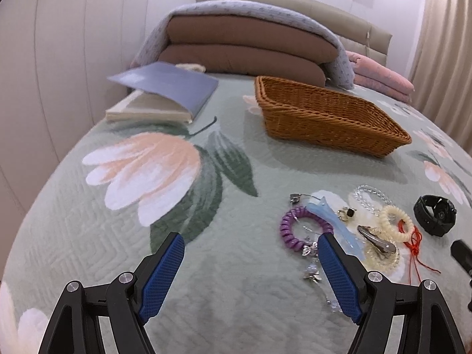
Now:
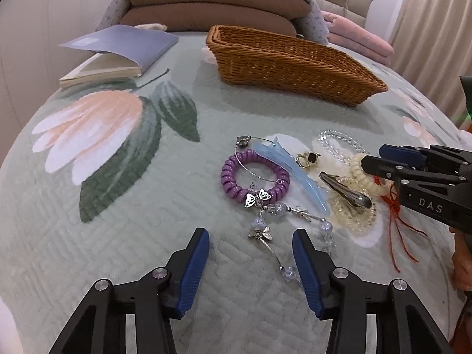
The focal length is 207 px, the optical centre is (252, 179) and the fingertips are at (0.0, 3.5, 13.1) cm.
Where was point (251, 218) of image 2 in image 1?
[306, 264]
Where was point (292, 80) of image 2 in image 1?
[330, 137]
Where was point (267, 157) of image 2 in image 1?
[316, 213]
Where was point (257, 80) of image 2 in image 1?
[300, 136]
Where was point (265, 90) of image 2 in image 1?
[307, 146]
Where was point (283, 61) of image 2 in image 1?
[324, 122]
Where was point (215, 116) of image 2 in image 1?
[268, 172]
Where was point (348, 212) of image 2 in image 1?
[377, 257]
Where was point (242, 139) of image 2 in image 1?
[294, 197]
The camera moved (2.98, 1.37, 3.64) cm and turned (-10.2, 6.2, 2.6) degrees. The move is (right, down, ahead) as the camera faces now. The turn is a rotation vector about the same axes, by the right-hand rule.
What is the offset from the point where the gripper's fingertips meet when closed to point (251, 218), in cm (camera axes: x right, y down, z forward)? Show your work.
Match in image 1: (306, 264)
Lens distortion: too large to triangulate
Depth ≈ 14.1 cm
Right of the camera = (x − centre x) × depth ÷ focal length = (251 − 252) × 14.1 ÷ 207 = -0.1 cm
Down from the camera = (y − centre y) × depth ÷ focal length = (218 − 179) × 14.1 ÷ 207 = 2.7 cm
Offset = (right, down, depth) − fingertips = (-0.1, 2.7, 14.1) − (0.0, 3.5, 13.1) = (-0.1, -0.8, 1.0) cm
Between the fingers? maybe
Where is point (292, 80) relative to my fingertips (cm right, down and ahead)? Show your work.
Match in image 1: (330, 137)
Lens distortion: too large to triangulate
Depth ≈ 26.6 cm
Right of the camera ≈ 5.6 cm
Down from the camera ≈ -14.0 cm
Offset = (right, down, depth) − fingertips = (5.6, -14.0, 26.6) − (0.0, 3.5, 13.1) = (5.6, -17.5, 13.5) cm
Between the fingers? no
